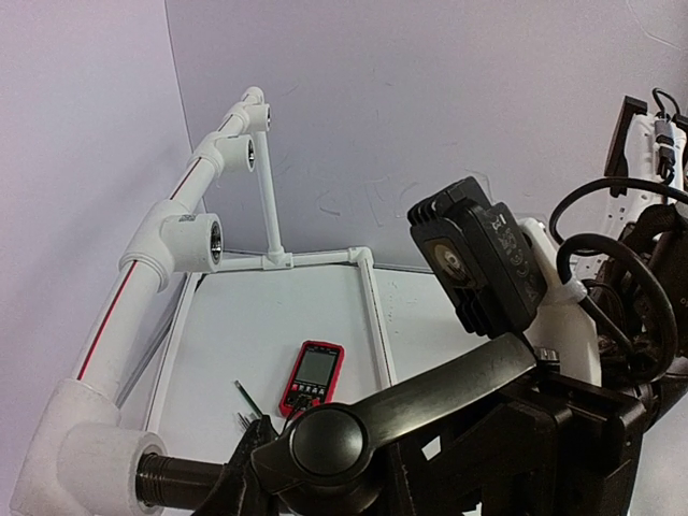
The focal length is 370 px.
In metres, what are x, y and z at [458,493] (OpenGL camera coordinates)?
(0.040, -0.079, -0.097)

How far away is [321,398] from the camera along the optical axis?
51.6 centimetres

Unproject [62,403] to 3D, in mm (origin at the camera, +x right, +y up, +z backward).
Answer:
(-110, -62, -111)

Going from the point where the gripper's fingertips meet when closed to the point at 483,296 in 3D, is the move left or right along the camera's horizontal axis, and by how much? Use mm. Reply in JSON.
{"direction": "right", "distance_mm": 49}

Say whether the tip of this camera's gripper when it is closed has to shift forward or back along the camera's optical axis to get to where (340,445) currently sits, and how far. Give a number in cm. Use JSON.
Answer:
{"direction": "back", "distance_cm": 2.7}

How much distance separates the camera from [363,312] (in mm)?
688

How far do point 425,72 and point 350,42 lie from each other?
0.139 metres

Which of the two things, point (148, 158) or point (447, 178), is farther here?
point (447, 178)

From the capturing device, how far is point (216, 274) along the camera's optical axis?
799mm

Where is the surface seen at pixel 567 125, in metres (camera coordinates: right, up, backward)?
(0.435, 0.236, -0.562)

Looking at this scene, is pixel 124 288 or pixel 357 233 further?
pixel 357 233

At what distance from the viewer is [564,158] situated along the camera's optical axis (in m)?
0.600

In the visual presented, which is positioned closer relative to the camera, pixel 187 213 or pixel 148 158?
pixel 187 213

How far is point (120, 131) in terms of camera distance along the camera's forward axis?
52.9 centimetres

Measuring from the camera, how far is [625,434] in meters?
0.078

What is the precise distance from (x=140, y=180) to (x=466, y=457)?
26.41 inches

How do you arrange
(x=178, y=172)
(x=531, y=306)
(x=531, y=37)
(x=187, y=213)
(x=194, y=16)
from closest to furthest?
(x=531, y=306) → (x=187, y=213) → (x=531, y=37) → (x=194, y=16) → (x=178, y=172)

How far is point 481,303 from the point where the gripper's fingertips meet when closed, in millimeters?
64

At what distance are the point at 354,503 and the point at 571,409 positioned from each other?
0.084m

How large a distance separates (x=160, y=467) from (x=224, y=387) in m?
0.499

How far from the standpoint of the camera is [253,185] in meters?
0.784

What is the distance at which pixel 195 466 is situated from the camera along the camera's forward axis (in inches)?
4.09

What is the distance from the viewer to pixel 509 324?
0.362ft

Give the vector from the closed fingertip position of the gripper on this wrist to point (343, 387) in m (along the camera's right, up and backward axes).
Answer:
(0.014, -0.163, -0.463)

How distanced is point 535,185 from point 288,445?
73.2cm

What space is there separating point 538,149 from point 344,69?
1.285 feet

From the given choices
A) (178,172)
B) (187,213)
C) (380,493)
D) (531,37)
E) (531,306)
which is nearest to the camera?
(380,493)
